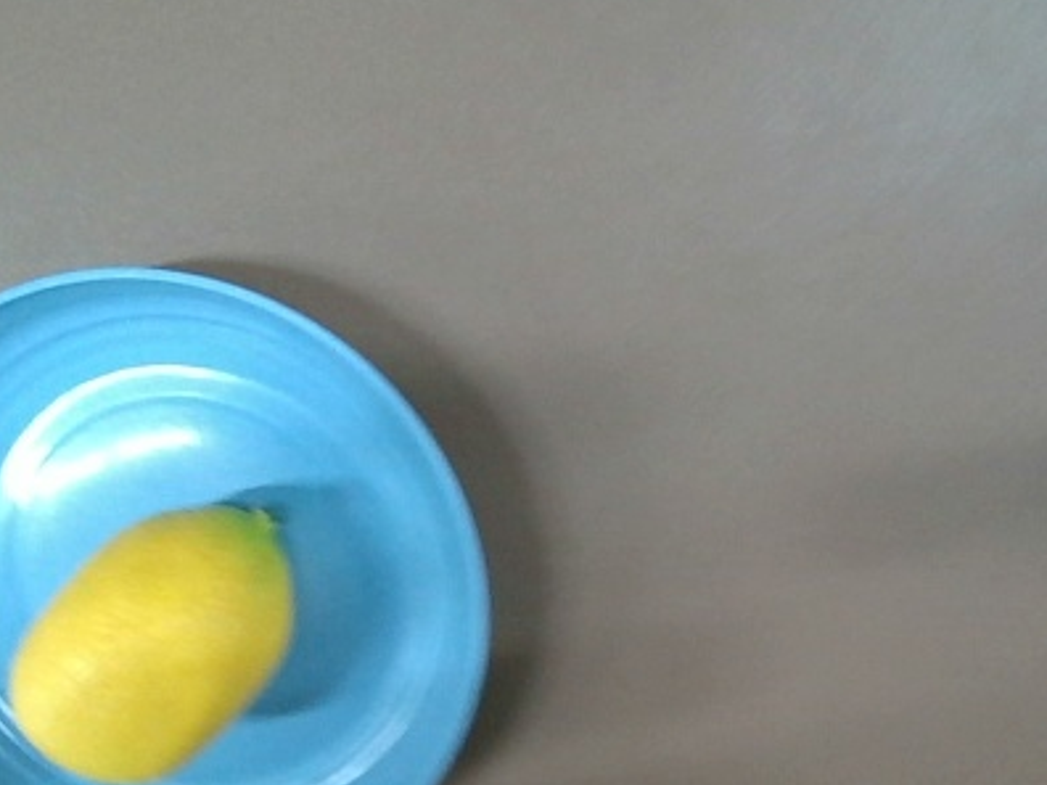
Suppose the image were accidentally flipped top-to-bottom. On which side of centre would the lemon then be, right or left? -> left
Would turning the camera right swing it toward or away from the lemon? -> away from
